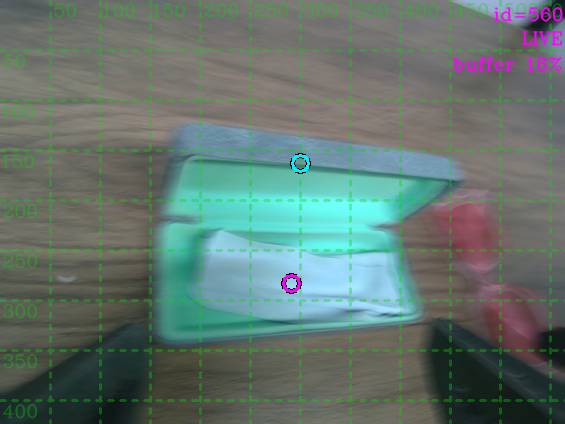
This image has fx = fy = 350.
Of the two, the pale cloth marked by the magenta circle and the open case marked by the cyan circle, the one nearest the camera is the open case.
